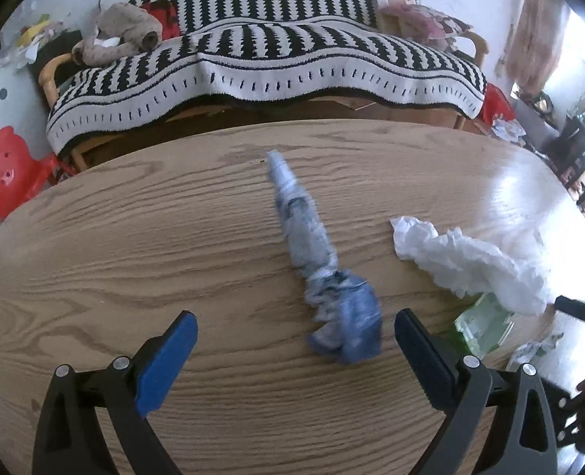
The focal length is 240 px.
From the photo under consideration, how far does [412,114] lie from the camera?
71.1 centimetres

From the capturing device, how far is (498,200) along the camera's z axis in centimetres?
20.4

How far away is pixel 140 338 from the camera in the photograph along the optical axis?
124 millimetres

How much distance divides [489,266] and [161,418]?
0.217m

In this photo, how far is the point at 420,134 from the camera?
25.7 cm

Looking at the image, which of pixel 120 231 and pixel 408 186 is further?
pixel 408 186

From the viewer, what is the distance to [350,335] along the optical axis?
0.344 feet

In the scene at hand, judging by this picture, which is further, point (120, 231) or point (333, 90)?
point (333, 90)

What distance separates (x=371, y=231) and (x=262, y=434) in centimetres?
15.4

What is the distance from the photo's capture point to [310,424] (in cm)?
10.3

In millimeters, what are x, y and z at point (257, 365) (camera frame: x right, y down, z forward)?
(-20, 71, 122)

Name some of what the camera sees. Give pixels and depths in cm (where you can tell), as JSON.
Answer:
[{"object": "crumpled blue-white wrapper", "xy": [319, 264], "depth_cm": 12.6}, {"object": "round wooden table", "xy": [134, 244], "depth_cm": 16.3}, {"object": "plush toy", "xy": [122, 31]}, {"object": "green carton", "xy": [485, 327]}, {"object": "white tissue", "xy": [469, 264], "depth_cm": 11.9}, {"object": "black-and-white striped blanket", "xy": [264, 66], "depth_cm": 52.3}]

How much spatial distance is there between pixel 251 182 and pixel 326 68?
56.5 cm

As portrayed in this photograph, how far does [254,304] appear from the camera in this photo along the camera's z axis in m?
0.142

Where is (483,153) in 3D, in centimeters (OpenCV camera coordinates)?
(27.9, -12.6, 25.8)

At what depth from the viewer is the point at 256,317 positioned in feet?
0.451

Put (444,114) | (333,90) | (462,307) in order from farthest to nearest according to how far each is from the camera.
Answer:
(444,114), (333,90), (462,307)

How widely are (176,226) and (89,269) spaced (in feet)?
0.294
